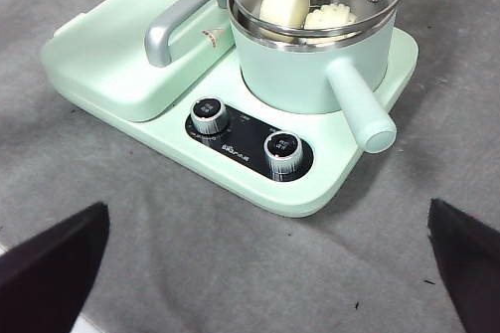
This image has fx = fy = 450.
Query: If I'm looking through this camera, how far away is the ridged bun at pixel (330,18), in inches?
Result: 16.6 inches
Query: Tell me the distance from the viewpoint to the roll at pixel (282,3). Use inches.
Result: 16.9 inches
Query: Compute the x-y correction (gripper frame, no approach) needed to point the gripper at the roll at pixel (282,3). Use inches.
Result: 0.5 inches right and 0.4 inches up
Query: How far is the steamer at pixel (290,75) beyond where the jaws currently end, along the gripper axis, in inches?
Result: 10.7 inches
Query: Work out how far left or right the steamer at pixel (290,75) is from the claw. Use inches.
Result: 0.8 inches right
